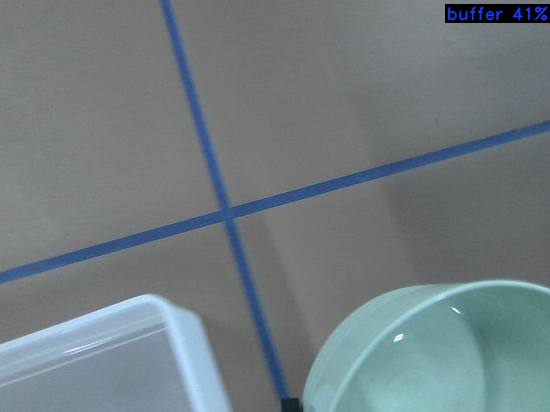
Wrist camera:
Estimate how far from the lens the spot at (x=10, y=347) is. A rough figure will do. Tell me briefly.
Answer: It's about 297mm away.
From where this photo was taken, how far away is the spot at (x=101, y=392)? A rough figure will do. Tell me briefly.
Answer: It's 292mm away.
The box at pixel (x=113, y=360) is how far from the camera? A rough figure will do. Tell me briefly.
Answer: Looks like 297mm.
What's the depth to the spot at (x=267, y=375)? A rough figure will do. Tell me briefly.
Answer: Maybe 299mm.
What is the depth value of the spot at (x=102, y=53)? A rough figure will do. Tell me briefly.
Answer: 349mm or so.
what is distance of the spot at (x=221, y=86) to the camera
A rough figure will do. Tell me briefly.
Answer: About 347mm.
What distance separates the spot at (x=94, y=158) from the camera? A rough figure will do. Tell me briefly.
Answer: Approximately 330mm.
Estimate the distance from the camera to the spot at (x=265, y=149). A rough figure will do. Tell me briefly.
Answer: Estimated at 336mm.
